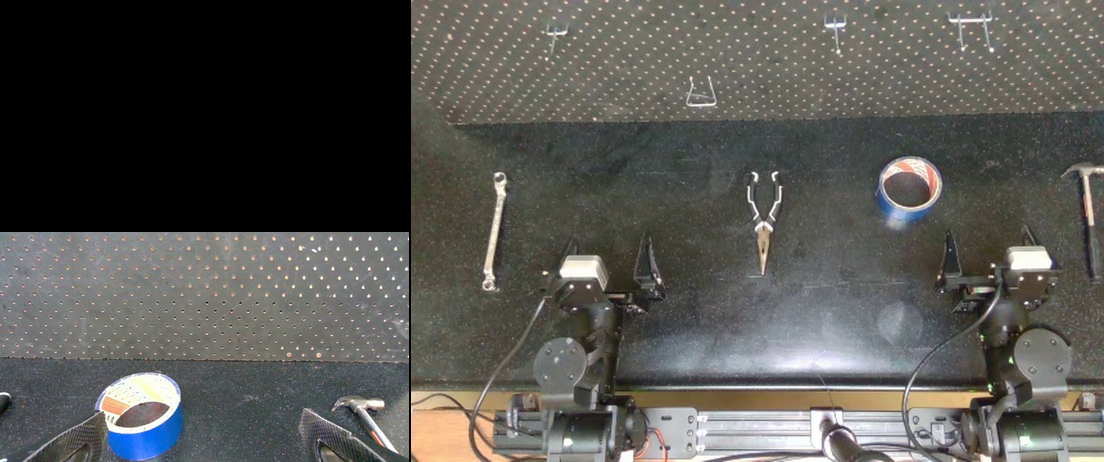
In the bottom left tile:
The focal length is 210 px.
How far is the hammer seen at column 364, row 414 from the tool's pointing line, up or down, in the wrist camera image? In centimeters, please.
down 11.5
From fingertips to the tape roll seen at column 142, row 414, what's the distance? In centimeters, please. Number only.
20.1
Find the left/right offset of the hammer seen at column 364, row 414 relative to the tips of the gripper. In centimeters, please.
right 19.3
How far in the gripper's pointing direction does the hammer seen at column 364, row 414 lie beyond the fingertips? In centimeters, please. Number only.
11.4
